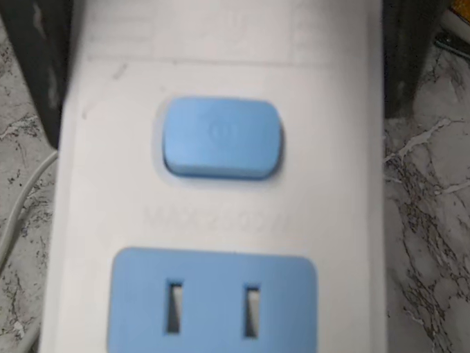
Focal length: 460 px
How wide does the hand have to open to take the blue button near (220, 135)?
1.3 cm.
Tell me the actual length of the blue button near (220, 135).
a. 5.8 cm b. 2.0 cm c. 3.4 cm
b.
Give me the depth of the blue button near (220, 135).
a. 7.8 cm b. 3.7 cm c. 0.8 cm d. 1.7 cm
a.
